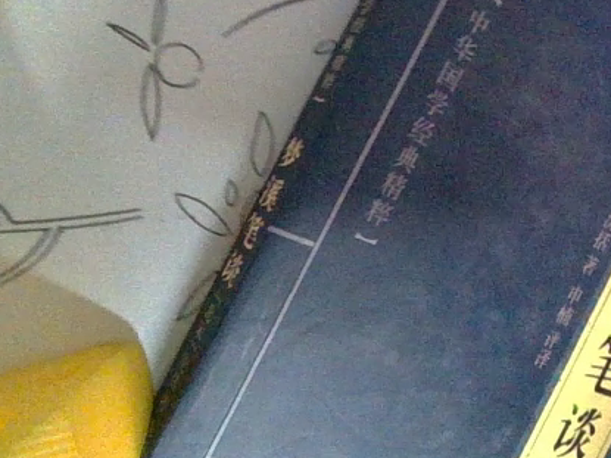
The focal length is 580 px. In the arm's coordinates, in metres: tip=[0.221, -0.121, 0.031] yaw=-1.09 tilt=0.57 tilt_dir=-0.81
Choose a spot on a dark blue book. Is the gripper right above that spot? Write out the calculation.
Dark blue book: pixel (460, 245)
Going straight down, the gripper lands at: (353, 333)
Gap right in the picture: about 0.023 m
Gap up in the picture: about 0.012 m
Picture right, in the arm's axes = (cos(yaw), sin(yaw)) = (cos(-1.09), sin(-1.09)) = (0.462, -0.887)
Picture up, in the arm's axes = (-sin(yaw), cos(yaw)) = (0.887, 0.462)
Move = gap right * picture right + gap up * picture up = 0.023 * (0.462, -0.887) + 0.012 * (0.887, 0.462) = (0.021, -0.015) m
New position = tip + move = (0.221, -0.121) + (0.021, -0.015) = (0.242, -0.136) m
Distance to move = sqrt(0.021^2 + (-0.015)^2) = 0.026 m
Lined up (within 0.02 m)? 0.026 >= 0.02, so no
